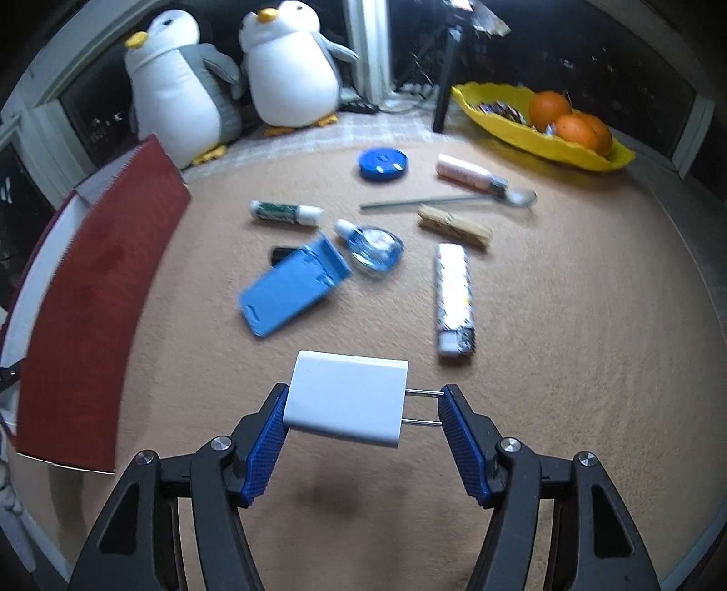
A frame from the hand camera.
which is nearer, the surface at (x=366, y=502) or the surface at (x=207, y=462)
A: the surface at (x=207, y=462) B: the surface at (x=366, y=502)
A: the surface at (x=207, y=462)
how far apart the surface at (x=185, y=341) and the surface at (x=450, y=508)
A: 0.21 metres B: 0.11 metres C: 0.72 metres D: 0.39 metres
A: 0.21 metres
Does the surface at (x=344, y=347) lie beyond 0.3 metres of the camera?
A: No B: Yes
A: No
Camera distance of the surface at (x=450, y=508)?
A: 0.06 metres B: 0.12 metres
B: 0.12 metres
Estimate depth: the surface at (x=184, y=409).
A: 0.08 metres B: 0.16 metres C: 0.30 metres
B: 0.16 metres
what depth is the surface at (x=185, y=341) at
A: 0.52 metres B: 0.31 metres C: 0.18 metres
C: 0.18 metres
Range to the surface at (x=333, y=550)?
A: 0.12 metres B: 0.22 metres
A: 0.12 metres
